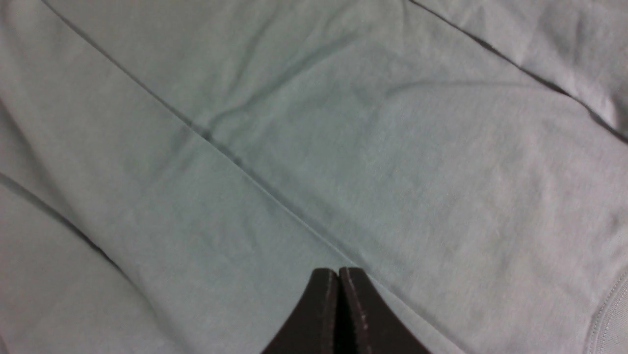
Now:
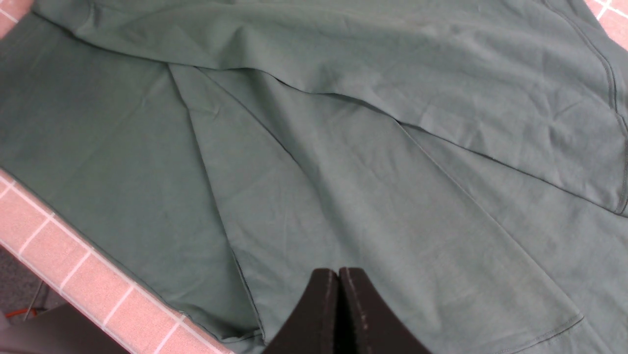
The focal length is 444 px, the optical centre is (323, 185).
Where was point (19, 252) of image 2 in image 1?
out of view
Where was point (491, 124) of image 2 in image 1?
[379, 155]
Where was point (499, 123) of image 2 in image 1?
[389, 153]
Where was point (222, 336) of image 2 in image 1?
out of view
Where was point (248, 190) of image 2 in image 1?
[50, 315]
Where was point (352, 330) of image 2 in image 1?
on the gripper
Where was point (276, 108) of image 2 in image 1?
[69, 184]
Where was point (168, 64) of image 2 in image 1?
out of view
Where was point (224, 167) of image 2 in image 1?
[8, 287]
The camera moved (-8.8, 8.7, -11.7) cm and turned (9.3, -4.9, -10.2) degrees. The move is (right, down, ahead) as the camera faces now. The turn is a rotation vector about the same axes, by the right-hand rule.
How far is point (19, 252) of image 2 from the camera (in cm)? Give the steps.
Same point in image 1: out of view, so can't triangulate
Depth ≈ 37.6 cm
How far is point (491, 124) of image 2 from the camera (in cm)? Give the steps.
Same point in image 1: (379, 155)
Lens distortion: small
With the camera's turn undone = (379, 155) rotated by (-9.3, 4.9, 10.2) degrees = (416, 241)
Parallax in y = 241 - 124 = 117 px
Pixels from centre = 241 - 185 = 56 px
Depth = (focal length · move down - pixels from centre · move ahead) / parallax = (444 · 8.7 - 56 · (-11.7)) / 117 = (3862.8 - (-655.2)) / 117 = 4518 / 117 = 38.6 cm
